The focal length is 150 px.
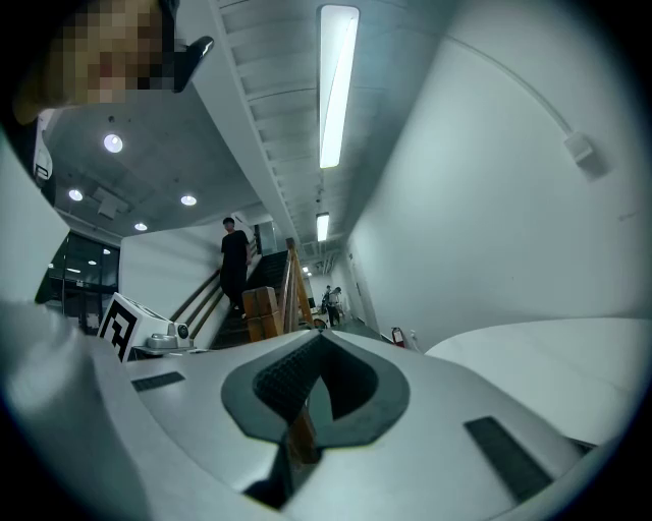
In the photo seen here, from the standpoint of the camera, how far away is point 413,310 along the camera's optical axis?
1.557 meters

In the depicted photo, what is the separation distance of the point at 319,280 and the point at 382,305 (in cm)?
366.2

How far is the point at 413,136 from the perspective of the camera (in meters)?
0.874

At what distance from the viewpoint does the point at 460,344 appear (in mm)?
543

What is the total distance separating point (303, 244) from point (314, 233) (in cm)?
40.1

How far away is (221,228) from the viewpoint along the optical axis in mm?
3127

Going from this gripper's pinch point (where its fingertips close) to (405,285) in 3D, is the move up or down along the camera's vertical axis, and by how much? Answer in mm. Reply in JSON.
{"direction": "down", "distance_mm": 263}

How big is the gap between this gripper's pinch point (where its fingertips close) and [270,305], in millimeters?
776

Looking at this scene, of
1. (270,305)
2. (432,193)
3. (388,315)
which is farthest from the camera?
(388,315)

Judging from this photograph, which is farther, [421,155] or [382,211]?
[382,211]

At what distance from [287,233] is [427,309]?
8.533ft

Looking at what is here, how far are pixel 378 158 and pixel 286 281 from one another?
1692mm

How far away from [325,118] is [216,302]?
114.31 inches

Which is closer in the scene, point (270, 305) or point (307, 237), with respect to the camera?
point (270, 305)

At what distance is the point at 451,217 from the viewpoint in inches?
31.90

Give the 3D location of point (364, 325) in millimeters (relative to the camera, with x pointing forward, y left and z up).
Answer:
(4045, -1031, -1902)

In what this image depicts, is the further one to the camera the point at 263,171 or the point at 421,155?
the point at 263,171

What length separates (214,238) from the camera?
274.0 cm

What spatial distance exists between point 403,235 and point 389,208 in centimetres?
34.8

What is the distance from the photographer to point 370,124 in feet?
4.125

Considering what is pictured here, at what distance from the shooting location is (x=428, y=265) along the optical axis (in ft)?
3.835

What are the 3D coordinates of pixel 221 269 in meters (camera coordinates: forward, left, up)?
(2.610, 2.028, -0.226)

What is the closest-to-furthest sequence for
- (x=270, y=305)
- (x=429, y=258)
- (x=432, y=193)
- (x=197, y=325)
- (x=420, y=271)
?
(x=270, y=305)
(x=432, y=193)
(x=429, y=258)
(x=420, y=271)
(x=197, y=325)

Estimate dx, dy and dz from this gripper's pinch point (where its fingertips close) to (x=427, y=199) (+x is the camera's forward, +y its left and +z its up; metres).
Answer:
(0.880, -0.749, 0.481)

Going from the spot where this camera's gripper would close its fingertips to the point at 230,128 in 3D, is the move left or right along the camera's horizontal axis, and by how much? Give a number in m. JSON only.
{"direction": "left", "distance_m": 0.675}

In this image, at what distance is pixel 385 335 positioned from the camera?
259.7 centimetres

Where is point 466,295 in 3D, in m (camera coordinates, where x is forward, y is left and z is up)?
(0.810, -0.930, -0.257)
